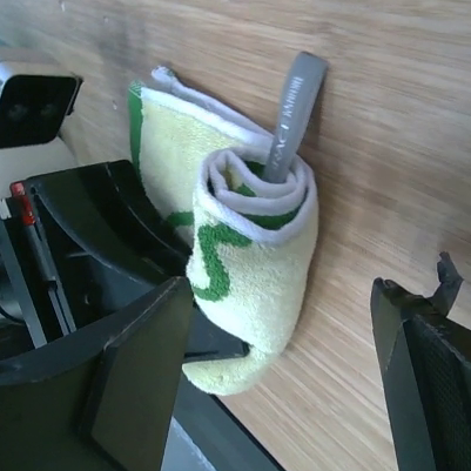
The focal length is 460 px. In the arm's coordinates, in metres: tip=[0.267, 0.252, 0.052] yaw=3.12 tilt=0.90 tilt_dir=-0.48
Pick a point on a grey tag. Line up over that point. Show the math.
Grey tag: pixel (308, 69)
Where the gripper would land: (363, 246)
Gap right in the image ≈ -0.025 m
Gap up in the image ≈ 0.060 m
Image right, in the arm's axes = (cos(yaw), sin(yaw)) = (cos(3.12), sin(3.12)) = (-1.000, 0.022)
Image up, in the arm's axes = (-sin(yaw), cos(yaw)) = (-0.022, -1.000)
Move = gap right × image right + gap up × image up = -0.025 × (-1.000, 0.022) + 0.060 × (-0.022, -1.000) = (0.024, -0.061) m
New position = tip + move = (0.267, 0.252) + (0.024, -0.061) = (0.291, 0.191) m
Length of the move = √(0.024² + (-0.061)²) = 0.066 m
Lined up before the move (within 0.02 m)? 0.066 ≥ 0.02, so no
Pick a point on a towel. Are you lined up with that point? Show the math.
Towel: pixel (248, 228)
Where the gripper would land: (363, 246)
Gap right in the image ≈ -0.017 m
Gap up in the image ≈ 0.015 m
Image right, in the arm's axes = (cos(yaw), sin(yaw)) = (cos(3.12), sin(3.12)) = (-1.000, 0.022)
Image up, in the arm's axes = (-sin(yaw), cos(yaw)) = (-0.022, -1.000)
Move = gap right × image right + gap up × image up = -0.017 × (-1.000, 0.022) + 0.015 × (-0.022, -1.000) = (0.017, -0.015) m
New position = tip + move = (0.267, 0.252) + (0.017, -0.015) = (0.284, 0.237) m
Length of the move = √(0.017² + (-0.015)²) = 0.023 m
Lined up (within 0.02 m)? 0.023 ≥ 0.02, so no
